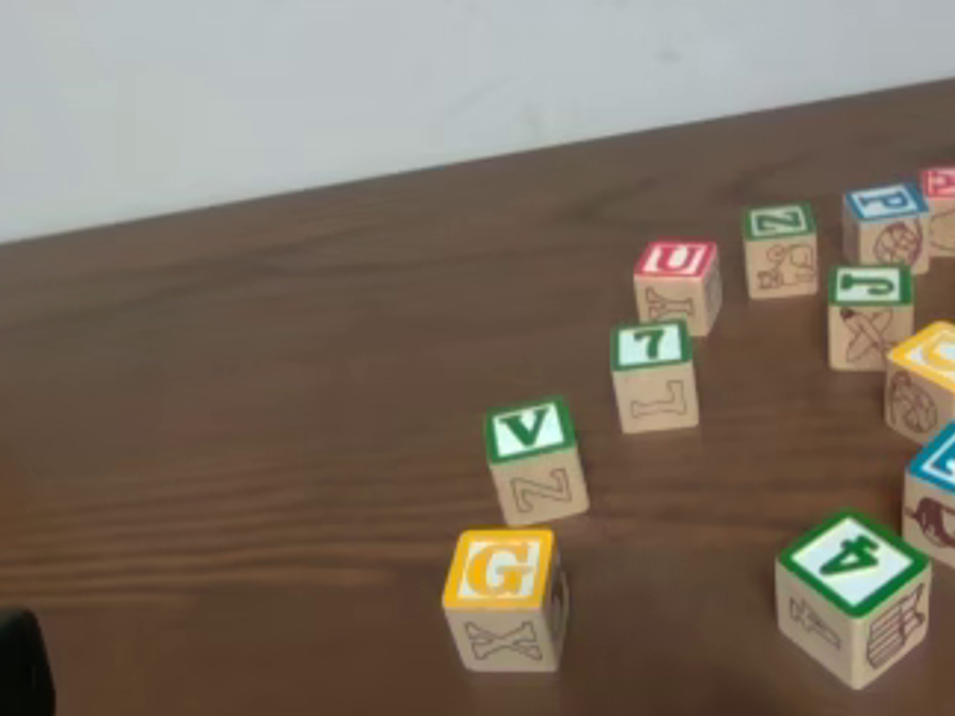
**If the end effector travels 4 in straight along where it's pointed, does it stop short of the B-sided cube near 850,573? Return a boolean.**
True

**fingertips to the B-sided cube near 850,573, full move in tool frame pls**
9 cm to the right, 10 cm down and 13 cm forward

